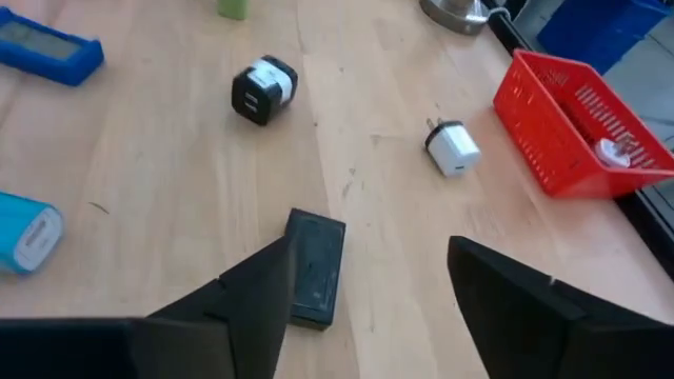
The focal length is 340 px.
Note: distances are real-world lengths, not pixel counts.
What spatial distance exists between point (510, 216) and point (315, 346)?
19.4 centimetres

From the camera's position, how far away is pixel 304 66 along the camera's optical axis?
31.0cm

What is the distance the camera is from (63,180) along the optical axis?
0.606ft

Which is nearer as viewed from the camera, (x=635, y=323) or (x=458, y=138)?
(x=635, y=323)

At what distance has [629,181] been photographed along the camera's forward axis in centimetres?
29.1

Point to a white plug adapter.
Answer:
(452, 148)

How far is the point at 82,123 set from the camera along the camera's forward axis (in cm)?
20.8

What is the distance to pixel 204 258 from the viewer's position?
7.26 inches

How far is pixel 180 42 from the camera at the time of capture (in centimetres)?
27.8

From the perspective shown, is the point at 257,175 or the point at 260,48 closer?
the point at 257,175

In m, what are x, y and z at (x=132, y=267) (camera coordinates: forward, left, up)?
(0.171, 0.104, -0.039)

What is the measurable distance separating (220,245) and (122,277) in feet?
0.16

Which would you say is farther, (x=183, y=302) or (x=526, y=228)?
(x=526, y=228)

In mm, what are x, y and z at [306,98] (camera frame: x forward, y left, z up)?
(286, 27, 78)

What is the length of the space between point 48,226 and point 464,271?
0.18 metres

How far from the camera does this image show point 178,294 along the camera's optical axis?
0.558ft

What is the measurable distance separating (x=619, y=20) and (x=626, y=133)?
2754 mm

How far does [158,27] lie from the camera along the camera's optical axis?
0.28 meters
